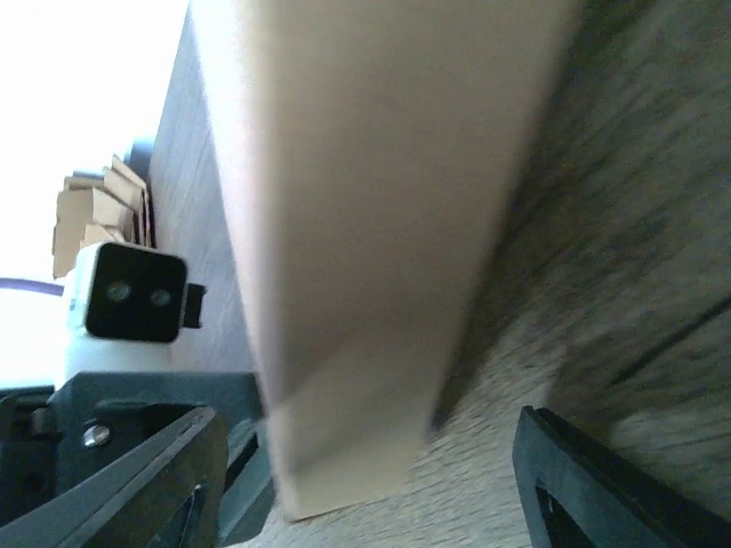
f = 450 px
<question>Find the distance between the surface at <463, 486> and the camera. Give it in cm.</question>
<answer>12.0 cm.</answer>
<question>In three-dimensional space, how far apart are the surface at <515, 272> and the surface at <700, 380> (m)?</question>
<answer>0.043 m.</answer>
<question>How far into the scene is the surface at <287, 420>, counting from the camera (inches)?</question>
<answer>4.2 in.</answer>
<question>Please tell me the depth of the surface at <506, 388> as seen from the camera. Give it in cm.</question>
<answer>11.0 cm.</answer>
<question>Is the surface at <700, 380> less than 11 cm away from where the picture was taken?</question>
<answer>Yep.</answer>
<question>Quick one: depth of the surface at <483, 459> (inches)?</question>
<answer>4.5 in.</answer>
